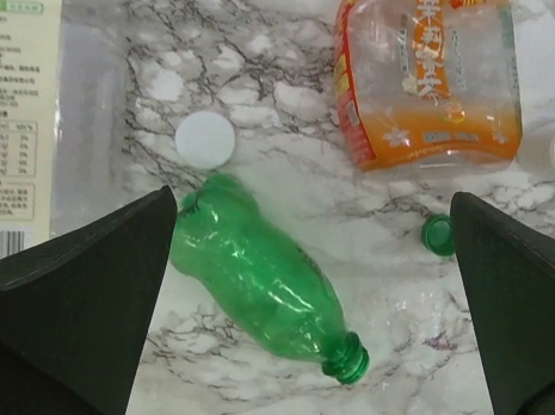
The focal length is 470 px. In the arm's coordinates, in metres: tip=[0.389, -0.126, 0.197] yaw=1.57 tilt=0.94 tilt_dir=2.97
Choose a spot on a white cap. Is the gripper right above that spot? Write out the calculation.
White cap: pixel (205, 137)
Going straight down, the gripper lands at: (263, 182)
Gap right in the image ≈ -0.039 m
Gap up in the image ≈ 0.030 m
Image right, in the arm's axes = (cos(yaw), sin(yaw)) = (cos(1.57), sin(1.57)) = (0.001, 1.000)
Image up, in the arm's axes = (-sin(yaw), cos(yaw)) = (-1.000, 0.001)
Move = gap right × image right + gap up × image up = -0.039 × (0.001, 1.000) + 0.030 × (-1.000, 0.001) = (-0.030, -0.039) m
Target = tip + move = (0.389, -0.126) + (-0.030, -0.039) = (0.359, -0.165) m
Distance to move = √((-0.030)² + (-0.039)²) = 0.049 m
Lined up (within 0.02 m)? 0.049 ≥ 0.02, so no
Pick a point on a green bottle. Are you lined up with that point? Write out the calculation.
Green bottle: pixel (270, 286)
Going straight down, the gripper lands at: (263, 182)
Gap right in the image ≈ -0.001 m
Gap up in the image ≈ -0.058 m
Image right, in the arm's axes = (cos(yaw), sin(yaw)) = (cos(1.57), sin(1.57)) = (0.001, 1.000)
Image up, in the arm's axes = (-sin(yaw), cos(yaw)) = (-1.000, 0.001)
Move = gap right × image right + gap up × image up = -0.001 × (0.001, 1.000) + (-0.058) × (-1.000, 0.001) = (0.058, -0.001) m
Target = tip + move = (0.389, -0.126) + (0.058, -0.001) = (0.447, -0.127) m
Distance to move = √(0.058² + (-0.001)²) = 0.058 m
Lined up (within 0.02 m)? 0.058 ≥ 0.02, so no
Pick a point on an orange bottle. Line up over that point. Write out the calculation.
Orange bottle: pixel (429, 95)
Going straight down, the gripper lands at: (263, 182)
Gap right in the image ≈ 0.097 m
Gap up in the image ≈ 0.055 m
Image right, in the arm's axes = (cos(yaw), sin(yaw)) = (cos(1.57), sin(1.57)) = (0.001, 1.000)
Image up, in the arm's axes = (-sin(yaw), cos(yaw)) = (-1.000, 0.001)
Move = gap right × image right + gap up × image up = 0.097 × (0.001, 1.000) + 0.055 × (-1.000, 0.001) = (-0.055, 0.097) m
Target = tip + move = (0.389, -0.126) + (-0.055, 0.097) = (0.334, -0.029) m
Distance to move = √((-0.055)² + 0.097²) = 0.112 m
Lined up to begin with (within 0.02 m)? 0.112 ≥ 0.02, so no
